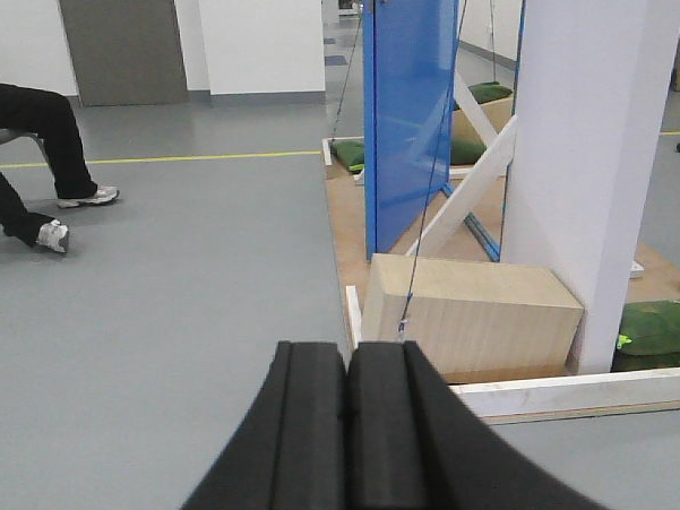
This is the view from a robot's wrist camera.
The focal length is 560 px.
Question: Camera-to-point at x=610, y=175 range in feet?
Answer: 3.9 ft

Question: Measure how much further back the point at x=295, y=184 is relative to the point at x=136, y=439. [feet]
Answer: 5.3 ft

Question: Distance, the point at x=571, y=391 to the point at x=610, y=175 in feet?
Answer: 1.7 ft

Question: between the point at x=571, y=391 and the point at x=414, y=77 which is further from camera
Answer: the point at x=414, y=77

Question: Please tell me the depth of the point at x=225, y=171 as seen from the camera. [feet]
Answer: 10.6 ft

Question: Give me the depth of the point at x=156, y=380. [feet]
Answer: 5.2 ft

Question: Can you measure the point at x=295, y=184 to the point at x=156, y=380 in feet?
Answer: 5.3 ft

